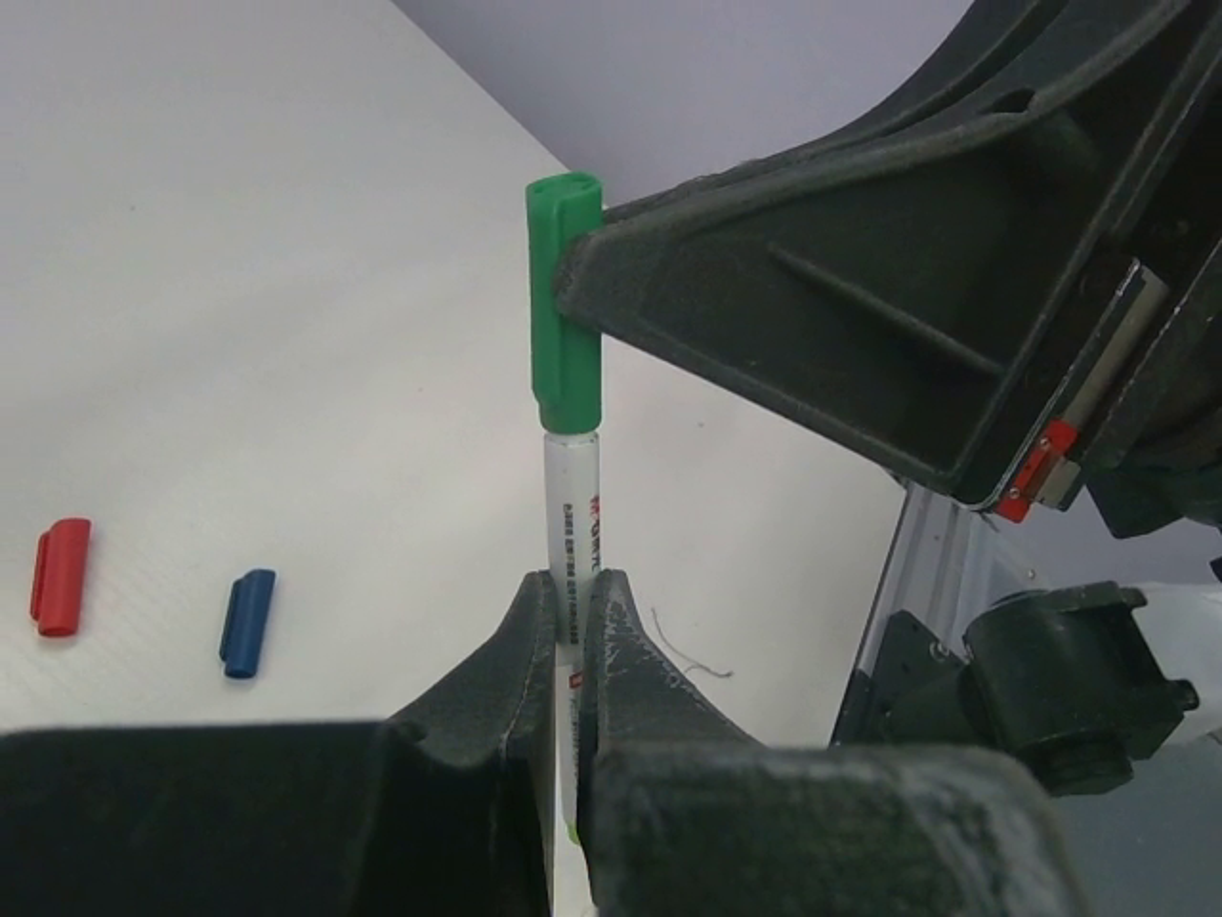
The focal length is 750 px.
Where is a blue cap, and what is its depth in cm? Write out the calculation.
Pixel: (252, 591)
Opposite edges: (234, 676), (256, 569)
Size in pixels = √((256 − 234)² + (676 − 569)²) = 109 px
Physical size ≈ 4.1 cm
Depth = focal length × physical size / size in pixels = 750 × 4.1 / 109 = 28.2 cm
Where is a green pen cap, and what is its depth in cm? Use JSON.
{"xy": [562, 201], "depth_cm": 11.5}
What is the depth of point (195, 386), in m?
0.327
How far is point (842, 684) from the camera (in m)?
0.450
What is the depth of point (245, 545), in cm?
30.1
